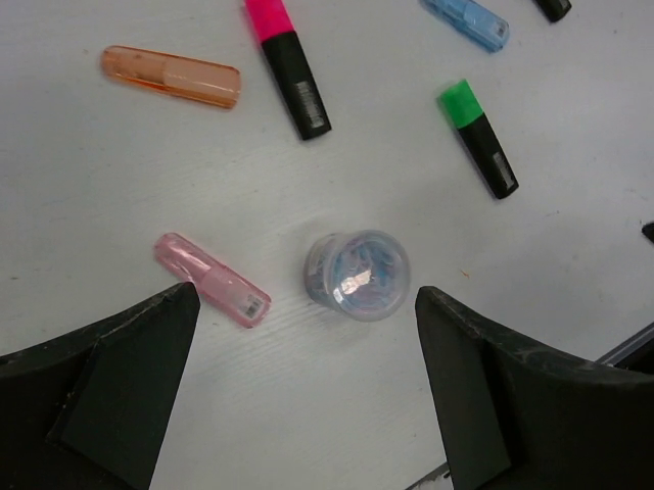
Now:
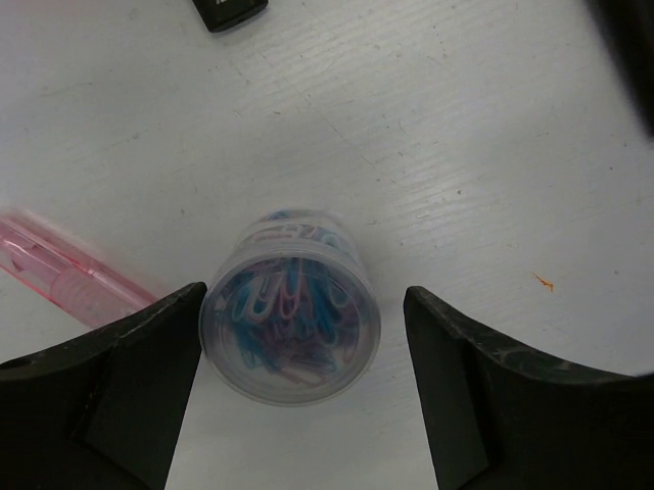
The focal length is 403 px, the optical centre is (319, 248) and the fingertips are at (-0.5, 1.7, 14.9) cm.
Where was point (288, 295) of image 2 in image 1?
[364, 260]
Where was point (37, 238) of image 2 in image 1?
[194, 248]
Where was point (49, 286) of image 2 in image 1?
[201, 277]
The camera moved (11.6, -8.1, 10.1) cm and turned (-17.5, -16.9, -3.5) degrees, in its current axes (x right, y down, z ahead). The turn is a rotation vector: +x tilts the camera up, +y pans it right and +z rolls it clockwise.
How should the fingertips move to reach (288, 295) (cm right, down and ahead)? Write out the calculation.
Same point in image 1: (364, 260)
Lens distortion: small
Corrected for the turn = (364, 260) rotated by (17.5, 16.9, 3.5) degrees = (501, 136)
Shift in x = 501 - 288 = 213 px
Pixels from centre = 501 - 319 = 182 px
Depth = (focal length * move right - pixels from centre * move ahead) / shift = (403 * 11.6 - 182 * 10.1) / 213 = (4674.8 - 1838.2) / 213 = 2836.6 / 213 = 13.3 cm
Right of the camera = (x - centre x) * depth / focal length = (288 - 319) * 13.3 / 403 = -1.0 cm
Down from the camera = (y - centre y) * depth / focal length = (295 - 248) * 13.3 / 403 = 1.6 cm
From the fingertips = (right, down, depth) - fingertips = (-1.0, 1.6, 13.3) - (-0.5, 1.7, 14.9) = (-0.5, -0.1, -1.6) cm
Between the fingers? maybe
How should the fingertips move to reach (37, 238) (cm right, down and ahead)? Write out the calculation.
Same point in image 1: (194, 248)
Lens distortion: small
Corrected for the turn = (194, 248) rotated by (17.5, 16.9, 3.5) degrees = (319, 119)
Shift in x = 319 - 37 = 282 px
Pixels from centre = 319 - 319 = 0 px
Depth = (focal length * move right - pixels from centre * move ahead) / shift = (403 * 11.6 - 0 * 10.1) / 282 = (4674.8 - 0) / 282 = 4674.8 / 282 = 16.6 cm
Right of the camera ≈ -11.8 cm
Down from the camera ≈ -0.4 cm
From the fingertips = (right, down, depth) - fingertips = (-11.8, -0.4, 16.6) - (-0.5, 1.7, 14.9) = (-11.3, -2.1, 1.7) cm
Between the fingers? no
